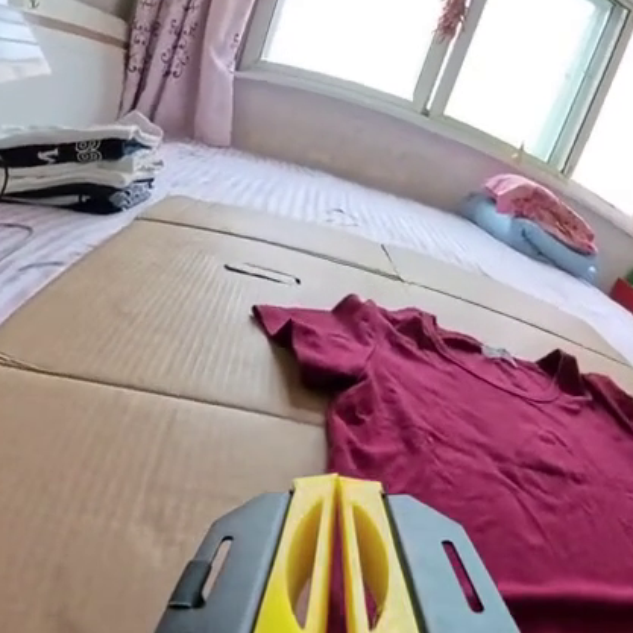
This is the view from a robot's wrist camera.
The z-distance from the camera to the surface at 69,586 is 0.21 m.
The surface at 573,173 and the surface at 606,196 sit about 0.44 m from each other.
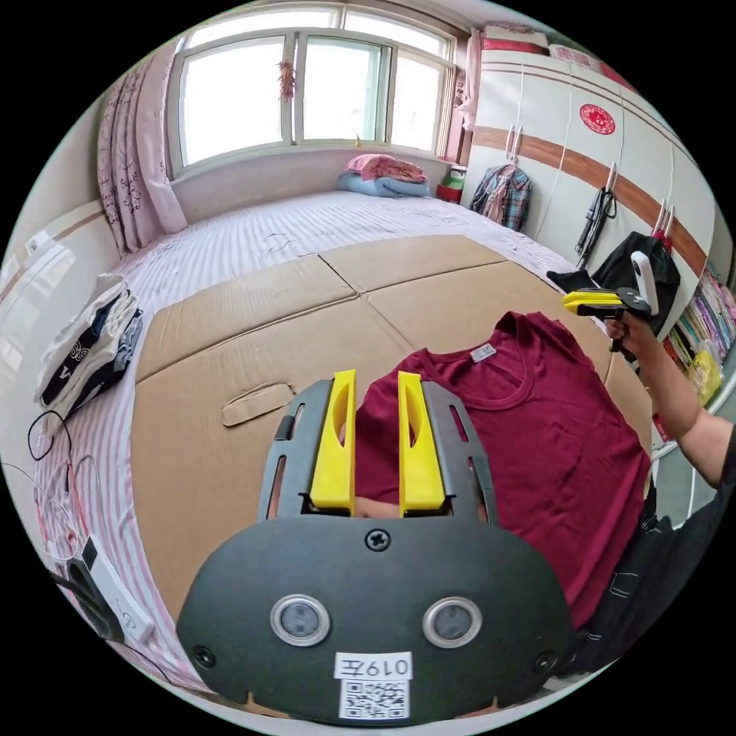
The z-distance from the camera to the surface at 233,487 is 0.25 m.
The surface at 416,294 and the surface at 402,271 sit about 0.14 m from each other.
